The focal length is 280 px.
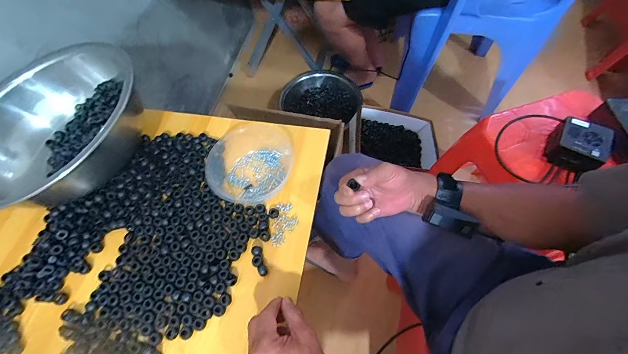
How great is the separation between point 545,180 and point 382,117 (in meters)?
0.564

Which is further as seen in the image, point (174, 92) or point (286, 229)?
point (174, 92)

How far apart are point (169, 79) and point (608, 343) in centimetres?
109.9

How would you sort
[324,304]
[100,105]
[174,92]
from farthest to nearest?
[174,92], [324,304], [100,105]

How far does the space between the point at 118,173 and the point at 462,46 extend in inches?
52.82

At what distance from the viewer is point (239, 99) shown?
48.50 inches

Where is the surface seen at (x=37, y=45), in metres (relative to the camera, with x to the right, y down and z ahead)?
(-0.557, -0.264, 0.567)

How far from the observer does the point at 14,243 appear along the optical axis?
477mm

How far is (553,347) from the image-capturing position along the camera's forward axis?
24.1cm

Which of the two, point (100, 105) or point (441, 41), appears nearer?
point (100, 105)

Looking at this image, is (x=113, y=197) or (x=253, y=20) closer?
(x=113, y=197)

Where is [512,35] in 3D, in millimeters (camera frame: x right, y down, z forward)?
(586, -418, 834)

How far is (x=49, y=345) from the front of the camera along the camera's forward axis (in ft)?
1.268

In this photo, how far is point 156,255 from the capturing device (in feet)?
1.435

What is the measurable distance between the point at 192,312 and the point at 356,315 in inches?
22.37

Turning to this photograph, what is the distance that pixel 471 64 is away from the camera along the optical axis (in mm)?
1197

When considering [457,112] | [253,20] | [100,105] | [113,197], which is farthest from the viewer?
[253,20]

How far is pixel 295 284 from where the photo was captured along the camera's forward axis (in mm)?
420

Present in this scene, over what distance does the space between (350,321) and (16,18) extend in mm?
1015

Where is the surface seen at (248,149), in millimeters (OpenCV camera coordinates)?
(-122, -51, 527)

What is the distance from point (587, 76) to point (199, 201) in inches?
59.36

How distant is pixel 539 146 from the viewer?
0.532 metres

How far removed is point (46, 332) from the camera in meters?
0.394
